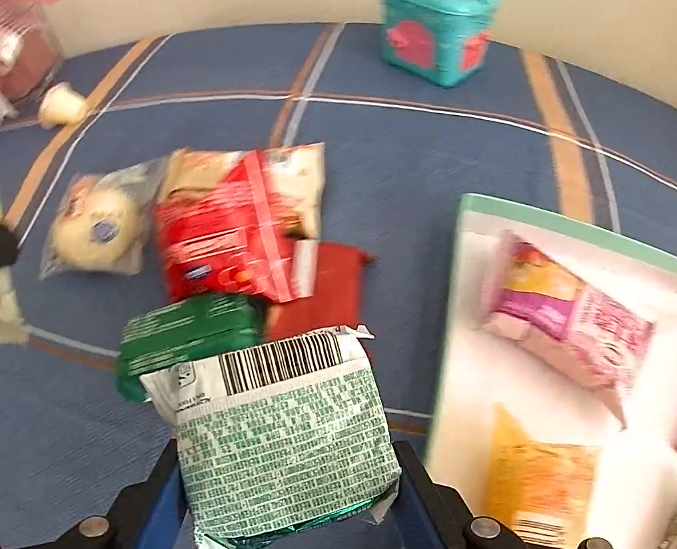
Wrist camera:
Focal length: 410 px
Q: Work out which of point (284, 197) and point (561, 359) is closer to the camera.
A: Weighing point (284, 197) against point (561, 359) for camera distance, the nearer is point (561, 359).
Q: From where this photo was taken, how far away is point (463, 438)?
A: Along the camera's viewing axis, point (463, 438) is 17.7 cm out.
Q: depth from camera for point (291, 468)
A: Point (291, 468) sits 9.3 cm from the camera.
